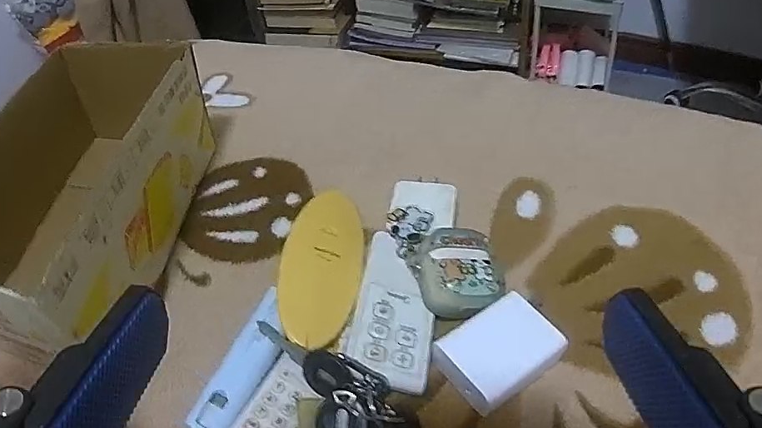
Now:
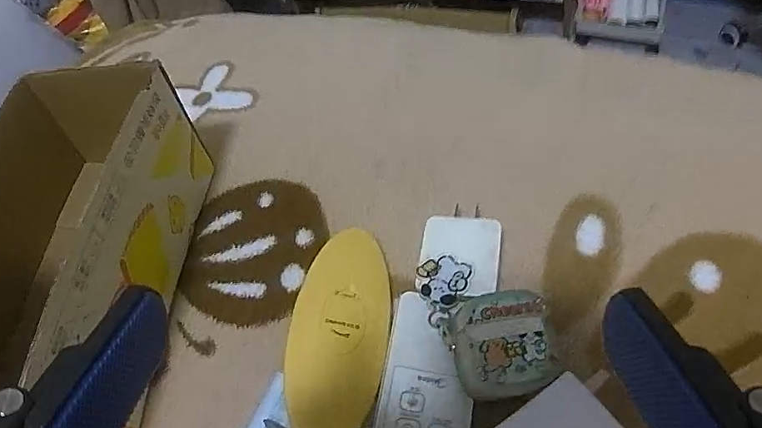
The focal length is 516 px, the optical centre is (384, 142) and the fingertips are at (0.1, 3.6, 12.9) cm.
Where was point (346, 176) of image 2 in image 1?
[327, 157]
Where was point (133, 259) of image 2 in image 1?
[149, 196]
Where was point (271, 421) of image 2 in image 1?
[264, 323]
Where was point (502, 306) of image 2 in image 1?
[457, 238]
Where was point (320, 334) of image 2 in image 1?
[308, 257]
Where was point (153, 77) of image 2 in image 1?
[185, 53]
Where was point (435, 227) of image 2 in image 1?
[403, 188]
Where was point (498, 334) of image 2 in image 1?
[454, 256]
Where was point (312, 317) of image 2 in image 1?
[302, 245]
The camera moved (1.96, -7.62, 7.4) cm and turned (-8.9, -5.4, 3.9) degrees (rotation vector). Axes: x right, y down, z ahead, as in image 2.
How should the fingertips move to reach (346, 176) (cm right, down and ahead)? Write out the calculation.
Match in image 1: (327, 157)
Lens distortion: small
With the camera's turn undone = (327, 157) rotated by (8.9, 5.4, -3.9) degrees = (374, 79)
Disparity in y = 79 - 176 = -97 px
Pixels from centre = 79 - 142 = -63 px
Depth = (focal length * move down - pixels from centre * move ahead) / disparity = (516 * (-7.62) - (-63) * 7.4) / (-97) = (-3931.92 - (-466.2)) / (-97) = -3465.72 / (-97) = 35.7 cm
Right of the camera = (x - centre x) * depth / focal length = (346 - 384) * 35.7 / 516 = -2.6 cm
Down from the camera = (y - centre y) * depth / focal length = (176 - 142) * 35.7 / 516 = 2.4 cm
Offset = (right, down, depth) - fingertips = (-2.6, 2.4, 35.7) - (0.1, 3.6, 12.9) = (-2.7, -1.2, 22.8) cm
If I closed now, would that point be between the fingertips? no
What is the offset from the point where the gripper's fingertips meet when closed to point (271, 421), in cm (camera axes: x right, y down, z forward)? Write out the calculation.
Match in image 1: (264, 323)
Lens distortion: too large to triangulate
Depth ≈ 22.7 cm
Right of the camera ≈ -5.7 cm
Down from the camera ≈ 14.0 cm
Offset = (right, down, depth) - fingertips = (-5.7, 14.0, 22.7) - (0.1, 3.6, 12.9) = (-5.8, 10.4, 9.8) cm
If I closed now, would that point be between the fingertips? no
